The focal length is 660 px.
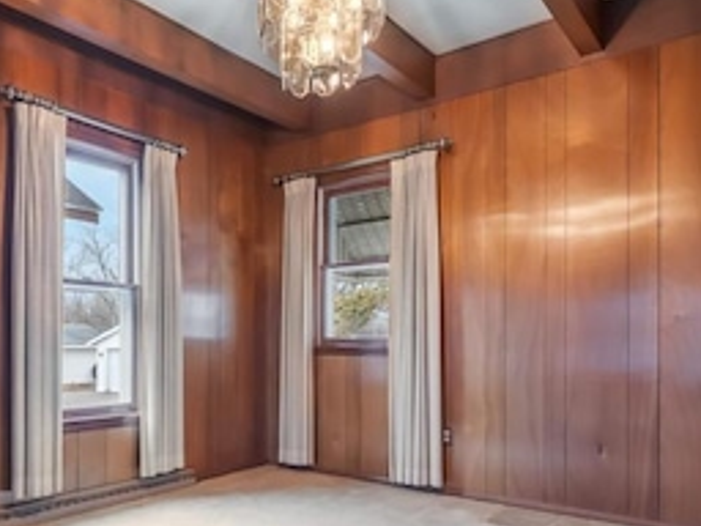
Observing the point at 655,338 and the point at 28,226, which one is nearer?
the point at 28,226

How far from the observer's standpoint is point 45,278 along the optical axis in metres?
3.10

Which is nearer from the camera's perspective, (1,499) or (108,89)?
(1,499)

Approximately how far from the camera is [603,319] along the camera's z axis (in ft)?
12.4

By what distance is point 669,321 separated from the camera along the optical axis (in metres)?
3.64

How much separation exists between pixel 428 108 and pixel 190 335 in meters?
2.01

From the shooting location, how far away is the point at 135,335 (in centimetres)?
376

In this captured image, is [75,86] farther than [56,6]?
Yes

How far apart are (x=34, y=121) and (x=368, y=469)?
9.60 ft

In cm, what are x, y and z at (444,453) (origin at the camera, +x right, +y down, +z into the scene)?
(50, 115, 406)

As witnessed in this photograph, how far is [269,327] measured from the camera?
479cm

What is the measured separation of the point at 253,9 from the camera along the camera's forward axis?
3666 millimetres

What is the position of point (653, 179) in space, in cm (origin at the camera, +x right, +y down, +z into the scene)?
(137, -36, 376)

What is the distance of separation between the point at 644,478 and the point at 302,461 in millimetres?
1988

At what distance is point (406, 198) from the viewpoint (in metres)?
4.32

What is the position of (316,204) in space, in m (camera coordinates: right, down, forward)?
(-0.31, -0.37, 4.69)

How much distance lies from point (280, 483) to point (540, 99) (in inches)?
104

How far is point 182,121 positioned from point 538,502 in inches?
120

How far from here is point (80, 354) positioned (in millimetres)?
3633

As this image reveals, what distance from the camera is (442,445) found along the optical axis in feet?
13.3

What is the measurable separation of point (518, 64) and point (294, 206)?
1560mm
